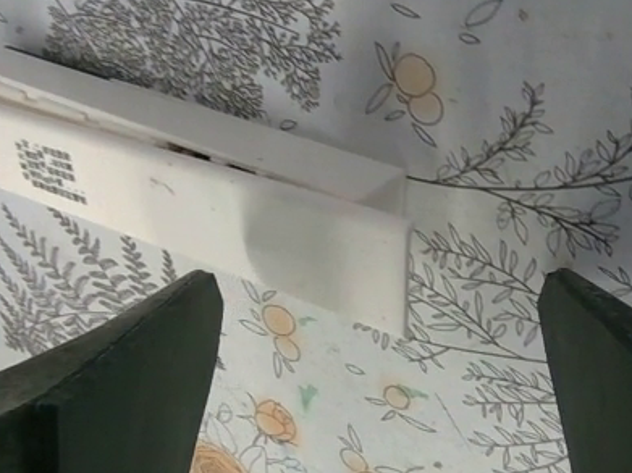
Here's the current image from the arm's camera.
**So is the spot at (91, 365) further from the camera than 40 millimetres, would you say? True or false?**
True.

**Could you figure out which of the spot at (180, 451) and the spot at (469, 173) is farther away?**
My answer is the spot at (469, 173).

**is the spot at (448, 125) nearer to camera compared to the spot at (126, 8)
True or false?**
True.

